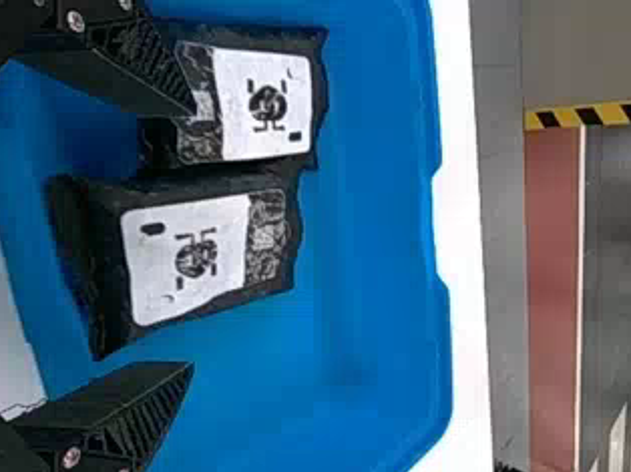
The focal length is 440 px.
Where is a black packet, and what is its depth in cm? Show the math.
Pixel: (177, 240)
Edges: (66, 268), (296, 252)
Size in the image = √((296 - 66)² + (268 - 252)²) = 231 px
Real size ≈ 11.6 cm
Depth = focal length × real size / size in the image = 440 × 11.6 / 231 = 22.1 cm
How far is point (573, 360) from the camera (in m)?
3.192
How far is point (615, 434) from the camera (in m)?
4.347
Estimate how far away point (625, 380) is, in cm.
442.8
